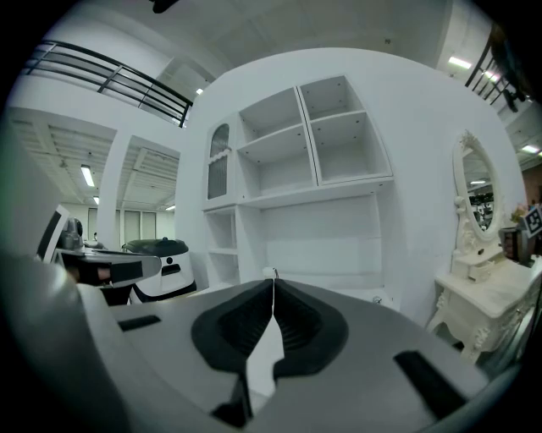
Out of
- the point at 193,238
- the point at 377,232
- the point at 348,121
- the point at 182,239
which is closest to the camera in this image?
the point at 348,121

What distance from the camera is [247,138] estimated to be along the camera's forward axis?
0.795 meters

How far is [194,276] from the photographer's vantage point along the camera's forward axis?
127.8 centimetres

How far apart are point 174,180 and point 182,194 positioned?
2.155 m

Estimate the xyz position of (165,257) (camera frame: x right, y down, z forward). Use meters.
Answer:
(-0.852, 0.330, 0.803)

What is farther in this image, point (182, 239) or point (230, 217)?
point (182, 239)

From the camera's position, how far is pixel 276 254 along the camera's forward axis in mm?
818

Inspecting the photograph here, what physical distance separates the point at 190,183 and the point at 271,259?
1.330 meters

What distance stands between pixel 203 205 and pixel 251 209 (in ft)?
1.066

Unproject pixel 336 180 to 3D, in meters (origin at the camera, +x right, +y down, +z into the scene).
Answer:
(0.238, -0.133, 0.445)

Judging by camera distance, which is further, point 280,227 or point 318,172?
point 280,227

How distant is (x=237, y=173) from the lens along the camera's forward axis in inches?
26.81

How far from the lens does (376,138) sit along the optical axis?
1.262 ft

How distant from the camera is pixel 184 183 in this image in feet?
4.834

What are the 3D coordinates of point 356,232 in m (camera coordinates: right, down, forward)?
(0.443, 0.093, 0.615)

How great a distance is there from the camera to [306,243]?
2.407ft

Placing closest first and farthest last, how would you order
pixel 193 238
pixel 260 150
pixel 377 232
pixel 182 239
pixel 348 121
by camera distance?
pixel 348 121
pixel 377 232
pixel 260 150
pixel 193 238
pixel 182 239

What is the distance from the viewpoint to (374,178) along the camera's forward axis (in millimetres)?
386

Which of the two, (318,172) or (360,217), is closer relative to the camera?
(318,172)

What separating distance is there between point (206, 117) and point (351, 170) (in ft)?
6.114

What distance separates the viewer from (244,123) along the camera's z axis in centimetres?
77.7

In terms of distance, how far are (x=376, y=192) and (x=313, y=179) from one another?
0.357 meters

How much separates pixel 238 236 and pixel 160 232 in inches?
251.11
